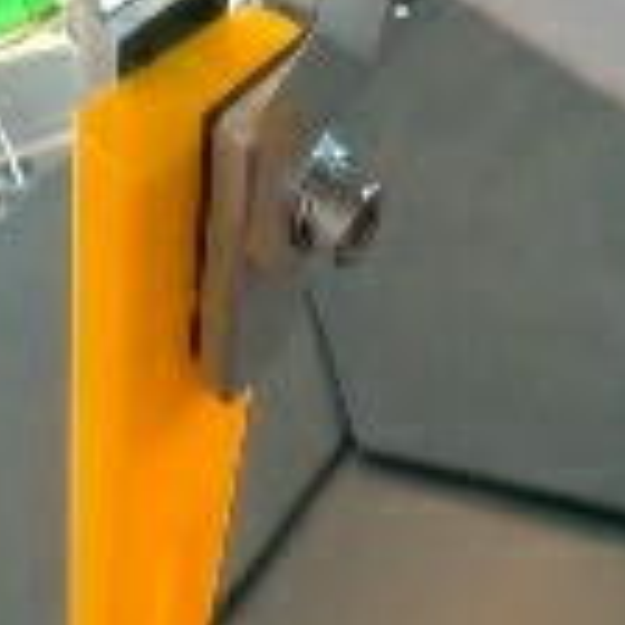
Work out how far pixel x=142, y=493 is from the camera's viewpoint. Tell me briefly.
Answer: The depth of pixel x=142, y=493 is 15.4 cm.
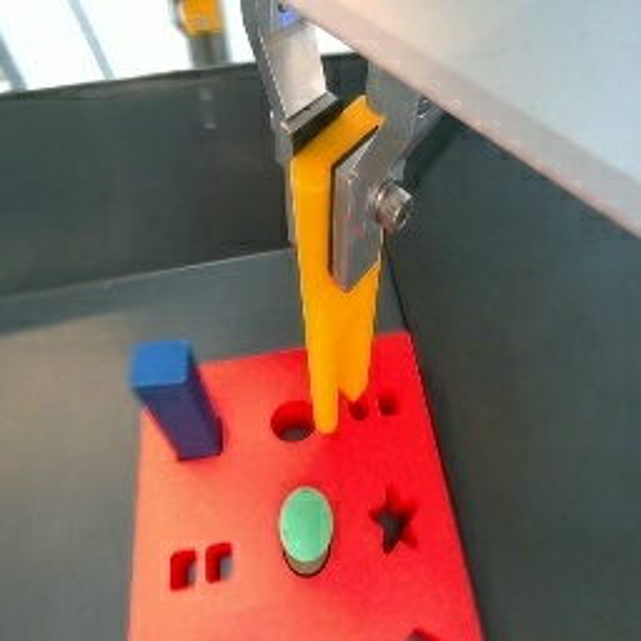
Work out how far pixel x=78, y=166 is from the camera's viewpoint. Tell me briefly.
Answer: The depth of pixel x=78, y=166 is 35.4 cm.
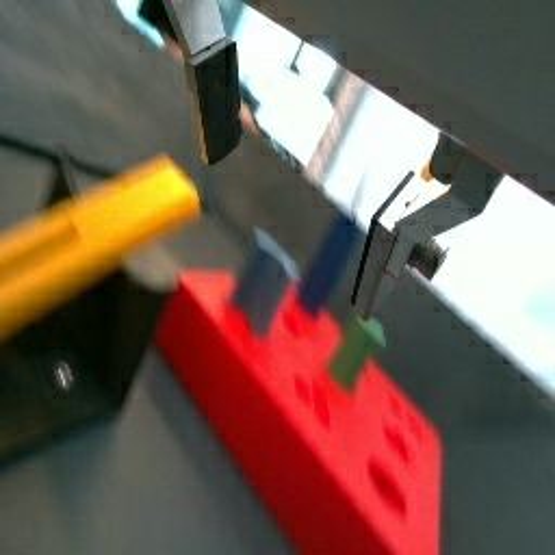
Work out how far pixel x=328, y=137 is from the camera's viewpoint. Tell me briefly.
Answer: The depth of pixel x=328, y=137 is 66.7 cm.
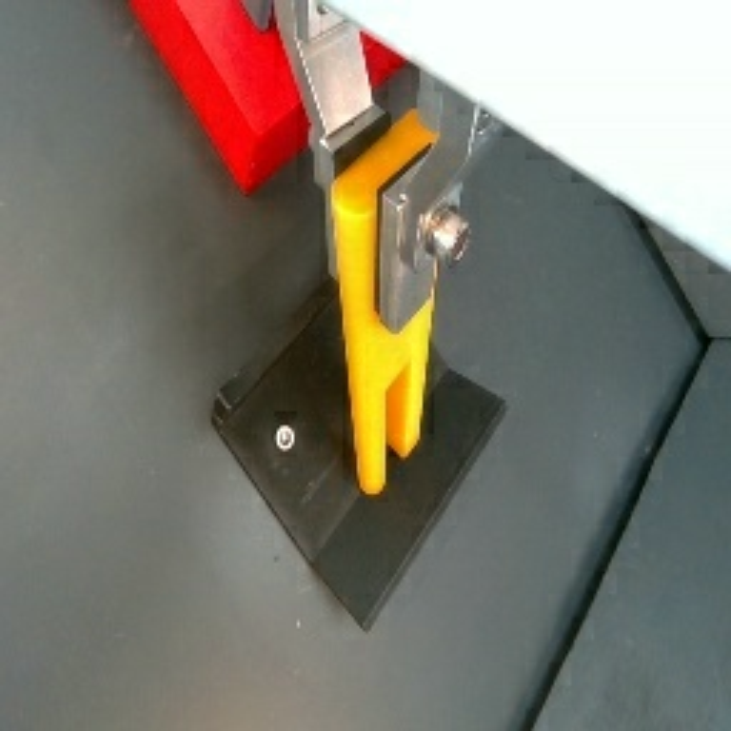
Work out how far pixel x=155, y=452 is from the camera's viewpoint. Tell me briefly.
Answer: The depth of pixel x=155, y=452 is 21.9 cm.
